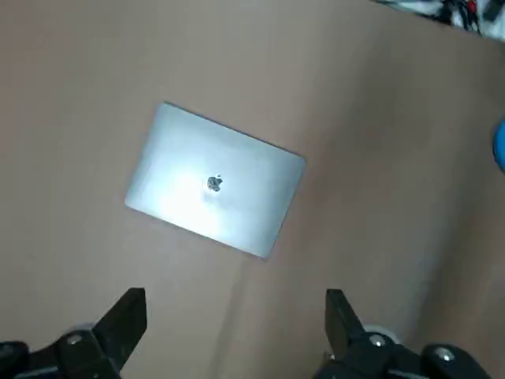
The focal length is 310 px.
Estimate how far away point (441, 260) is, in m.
0.624
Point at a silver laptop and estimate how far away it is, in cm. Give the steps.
Location: (209, 179)
Edge pixels: (142, 152), (286, 210)
Span in pixels = sqrt((286 - 142)^2 + (210 - 152)^2) = 155 px
Actual span ≈ 30.6 cm
Distance = focal length * actual span / span in pixels = 310 * 30.6 / 155 = 61.2 cm
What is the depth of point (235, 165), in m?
0.603
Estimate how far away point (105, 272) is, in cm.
61.5
